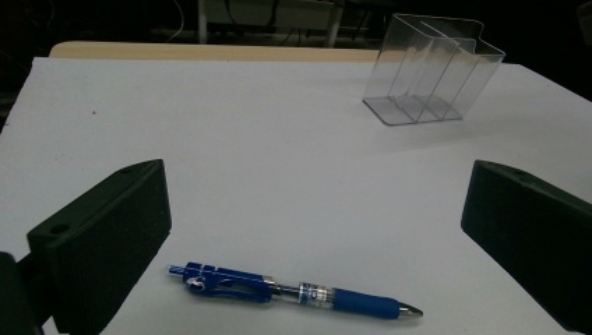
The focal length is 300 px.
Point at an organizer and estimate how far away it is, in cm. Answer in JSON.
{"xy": [436, 64], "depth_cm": 30.3}
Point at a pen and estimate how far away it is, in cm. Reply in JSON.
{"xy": [210, 281], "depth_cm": 17.1}
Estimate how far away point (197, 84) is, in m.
0.33
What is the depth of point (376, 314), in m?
0.17
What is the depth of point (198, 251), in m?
0.19
